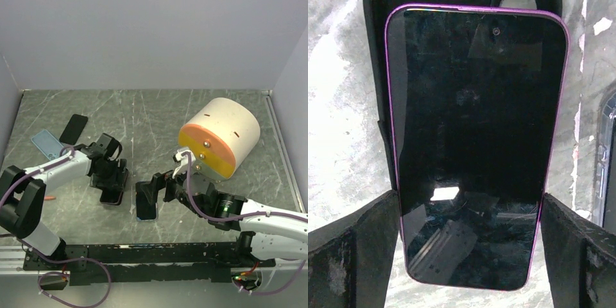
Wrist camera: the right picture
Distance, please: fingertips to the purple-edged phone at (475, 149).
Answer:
I'd put it at 31mm.
